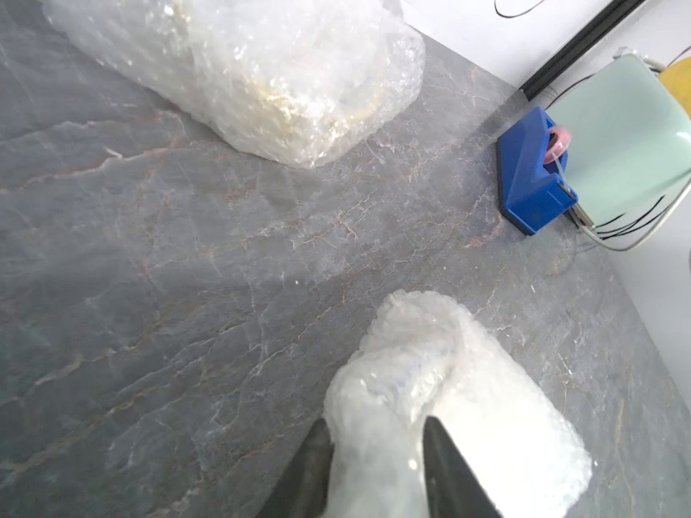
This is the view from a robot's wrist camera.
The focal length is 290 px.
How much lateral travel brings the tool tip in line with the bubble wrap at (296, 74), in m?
It comes to 0.03 m to the left.
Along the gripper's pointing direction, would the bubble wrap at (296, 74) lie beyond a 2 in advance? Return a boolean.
true
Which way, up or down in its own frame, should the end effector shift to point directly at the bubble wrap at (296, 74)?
Move the gripper up.
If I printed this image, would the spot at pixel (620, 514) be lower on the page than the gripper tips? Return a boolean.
True.
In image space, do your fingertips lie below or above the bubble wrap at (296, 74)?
The fingertips appear below the bubble wrap at (296, 74) in the picture.
